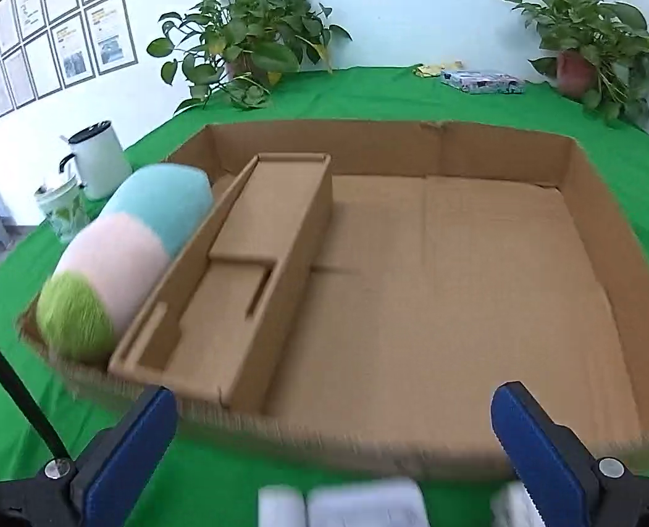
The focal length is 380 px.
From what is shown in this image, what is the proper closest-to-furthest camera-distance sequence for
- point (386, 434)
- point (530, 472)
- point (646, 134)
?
point (530, 472)
point (386, 434)
point (646, 134)

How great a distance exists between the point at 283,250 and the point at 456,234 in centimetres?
17.3

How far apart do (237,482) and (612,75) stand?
1.006m

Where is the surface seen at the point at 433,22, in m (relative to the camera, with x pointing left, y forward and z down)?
(-0.310, 0.910, -0.702)

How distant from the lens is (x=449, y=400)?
0.231 metres

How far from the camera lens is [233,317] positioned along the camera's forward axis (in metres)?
0.261

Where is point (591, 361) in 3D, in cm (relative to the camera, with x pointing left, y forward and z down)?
(-20.3, 23.0, 7.3)

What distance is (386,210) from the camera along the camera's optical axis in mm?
396

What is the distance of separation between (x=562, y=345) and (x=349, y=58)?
3.495 feet

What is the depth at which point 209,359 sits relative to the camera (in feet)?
0.773

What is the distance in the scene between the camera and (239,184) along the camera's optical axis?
1.137ft

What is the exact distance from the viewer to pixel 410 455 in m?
0.159

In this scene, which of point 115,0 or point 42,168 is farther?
point 42,168

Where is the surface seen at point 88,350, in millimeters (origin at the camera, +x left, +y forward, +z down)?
(152, 206, 54)

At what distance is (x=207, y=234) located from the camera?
0.986 feet

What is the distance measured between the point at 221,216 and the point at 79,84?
1590mm

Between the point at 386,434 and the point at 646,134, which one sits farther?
the point at 646,134

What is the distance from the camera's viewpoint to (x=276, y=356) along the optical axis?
0.259 meters

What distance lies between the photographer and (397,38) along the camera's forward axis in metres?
0.972

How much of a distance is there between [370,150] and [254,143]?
0.467 ft

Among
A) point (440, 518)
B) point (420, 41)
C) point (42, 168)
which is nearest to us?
point (440, 518)

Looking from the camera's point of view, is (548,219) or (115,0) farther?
(115,0)

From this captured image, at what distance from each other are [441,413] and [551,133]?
33.1cm
